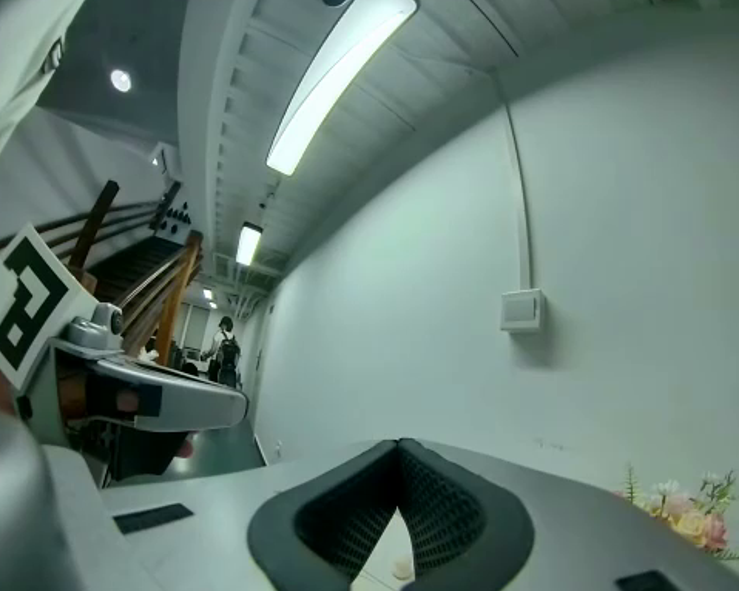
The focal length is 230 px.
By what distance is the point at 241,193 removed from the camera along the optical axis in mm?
2291

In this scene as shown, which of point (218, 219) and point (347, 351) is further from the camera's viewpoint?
point (218, 219)

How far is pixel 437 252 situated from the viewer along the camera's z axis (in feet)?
2.498

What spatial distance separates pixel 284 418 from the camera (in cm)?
165.1

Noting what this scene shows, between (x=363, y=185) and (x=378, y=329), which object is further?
(x=363, y=185)

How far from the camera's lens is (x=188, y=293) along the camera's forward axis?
4.062m

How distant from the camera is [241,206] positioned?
251.1cm

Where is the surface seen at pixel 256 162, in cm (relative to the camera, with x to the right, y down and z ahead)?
(-97.8, -115.7, 186.0)

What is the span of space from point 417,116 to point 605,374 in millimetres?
1557

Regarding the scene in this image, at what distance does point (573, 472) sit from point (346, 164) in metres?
2.074

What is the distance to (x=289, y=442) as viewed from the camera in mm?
1452

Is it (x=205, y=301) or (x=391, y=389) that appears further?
(x=205, y=301)

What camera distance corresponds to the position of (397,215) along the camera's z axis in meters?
1.078

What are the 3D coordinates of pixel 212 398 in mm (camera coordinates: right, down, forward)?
(-101, 61, 125)

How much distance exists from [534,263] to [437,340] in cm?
33.0

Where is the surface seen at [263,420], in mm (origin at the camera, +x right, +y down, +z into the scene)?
(-1231, 1353, 2293)

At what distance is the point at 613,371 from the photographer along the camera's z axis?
262mm

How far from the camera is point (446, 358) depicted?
589 mm

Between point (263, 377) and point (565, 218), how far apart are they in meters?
3.231

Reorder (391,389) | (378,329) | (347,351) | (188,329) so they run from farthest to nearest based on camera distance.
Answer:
1. (188,329)
2. (347,351)
3. (378,329)
4. (391,389)

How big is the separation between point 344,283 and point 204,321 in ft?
13.279

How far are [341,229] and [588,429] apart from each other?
68.61 inches

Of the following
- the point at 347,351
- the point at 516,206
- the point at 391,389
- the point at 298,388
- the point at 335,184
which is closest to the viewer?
the point at 516,206
